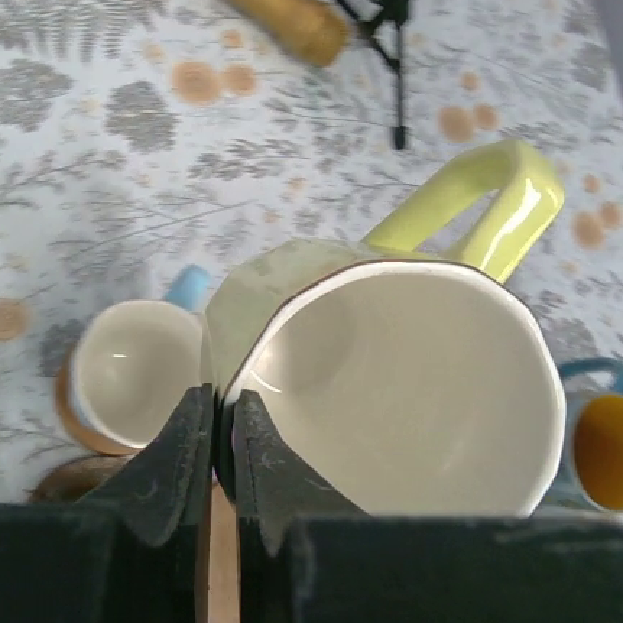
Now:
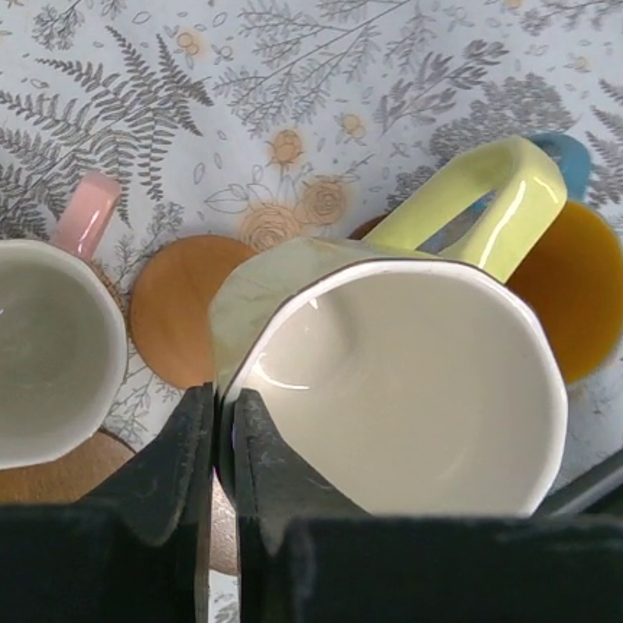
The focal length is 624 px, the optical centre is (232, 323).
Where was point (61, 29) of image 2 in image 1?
[310, 222]
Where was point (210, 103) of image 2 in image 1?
hidden
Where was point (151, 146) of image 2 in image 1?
hidden
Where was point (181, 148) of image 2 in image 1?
hidden
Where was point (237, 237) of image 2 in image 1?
hidden
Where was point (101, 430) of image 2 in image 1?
hidden
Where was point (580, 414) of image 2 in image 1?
hidden
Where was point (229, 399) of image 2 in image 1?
on the gripper
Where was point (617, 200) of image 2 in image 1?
out of view
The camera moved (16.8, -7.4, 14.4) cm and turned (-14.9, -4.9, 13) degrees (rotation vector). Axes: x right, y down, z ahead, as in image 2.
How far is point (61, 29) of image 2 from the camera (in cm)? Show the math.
Same point in image 1: (310, 222)
Lens distortion: small
Corrected for the turn = (310, 222) rotated by (14.9, 4.9, -13) degrees = (327, 19)
Disparity in x = 327 − 61 = 266 px
Pixels from centre = 327 − 232 = 95 px
Depth = (focal length × move right − pixels from centre × move ahead) / disparity = (624 × 16.8 − 95 × 14.4) / 266 = (10483.2 − 1368) / 266 = 9115.2 / 266 = 34.3 cm
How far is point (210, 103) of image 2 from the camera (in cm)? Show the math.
Same point in image 1: hidden, so can't triangulate
Estimated depth ≈ 35.9 cm
